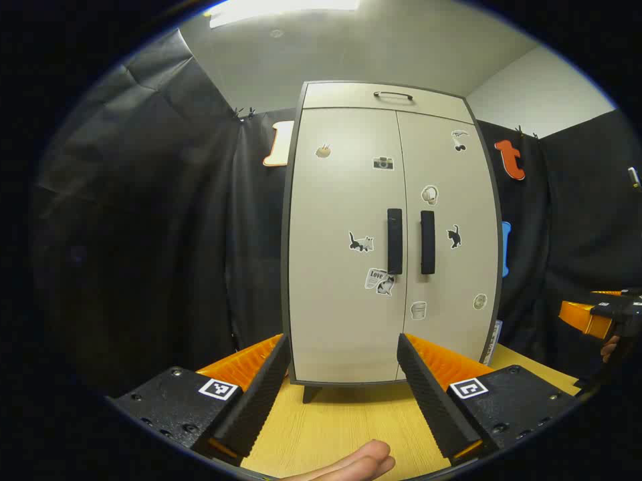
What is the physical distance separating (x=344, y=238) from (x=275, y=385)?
35.0cm

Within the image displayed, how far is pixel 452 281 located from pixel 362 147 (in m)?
0.40

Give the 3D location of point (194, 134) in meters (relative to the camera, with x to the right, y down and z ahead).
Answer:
(-0.479, -0.440, 0.600)

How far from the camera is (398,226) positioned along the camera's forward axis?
1.250 ft

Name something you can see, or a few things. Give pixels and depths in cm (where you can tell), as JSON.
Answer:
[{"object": "table", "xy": [344, 421]}, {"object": "cabinet", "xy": [377, 234], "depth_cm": 41.9}]

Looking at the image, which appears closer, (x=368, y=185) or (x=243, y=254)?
(x=368, y=185)

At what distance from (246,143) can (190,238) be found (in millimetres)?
621

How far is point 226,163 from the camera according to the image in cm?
86.8

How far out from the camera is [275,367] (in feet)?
0.35

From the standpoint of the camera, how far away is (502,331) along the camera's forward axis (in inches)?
26.25

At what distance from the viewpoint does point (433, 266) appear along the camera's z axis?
37.3 cm

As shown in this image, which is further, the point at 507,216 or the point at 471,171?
the point at 507,216

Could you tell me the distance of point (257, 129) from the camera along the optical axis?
95.4 centimetres

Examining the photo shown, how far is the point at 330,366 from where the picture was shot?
41.9 cm

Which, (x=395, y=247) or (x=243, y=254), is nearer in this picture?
(x=395, y=247)

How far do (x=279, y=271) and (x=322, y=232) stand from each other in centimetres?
51.7

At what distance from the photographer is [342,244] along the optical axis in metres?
0.42

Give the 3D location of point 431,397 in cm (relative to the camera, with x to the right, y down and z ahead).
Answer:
(4.7, 8.1, 6.2)
